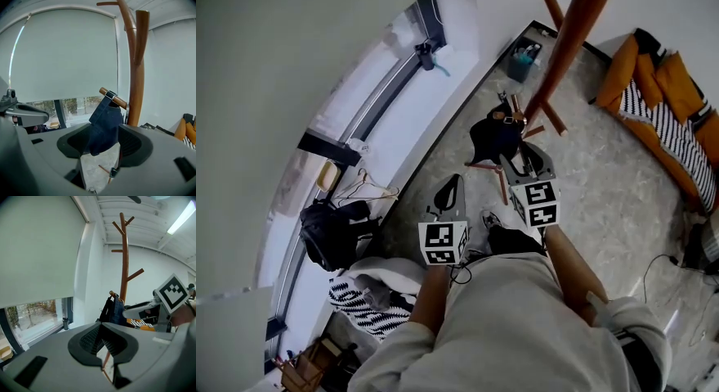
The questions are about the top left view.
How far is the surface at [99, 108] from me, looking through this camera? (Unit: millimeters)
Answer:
Approx. 121 mm.
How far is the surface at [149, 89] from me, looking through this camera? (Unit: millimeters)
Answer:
Approx. 927 mm.
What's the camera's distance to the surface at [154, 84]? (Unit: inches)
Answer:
Approx. 39.2 in.
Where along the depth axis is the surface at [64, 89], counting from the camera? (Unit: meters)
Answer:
Approx. 0.643 m.
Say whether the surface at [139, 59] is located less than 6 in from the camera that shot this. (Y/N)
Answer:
Y.
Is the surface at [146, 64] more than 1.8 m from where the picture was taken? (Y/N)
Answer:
N.
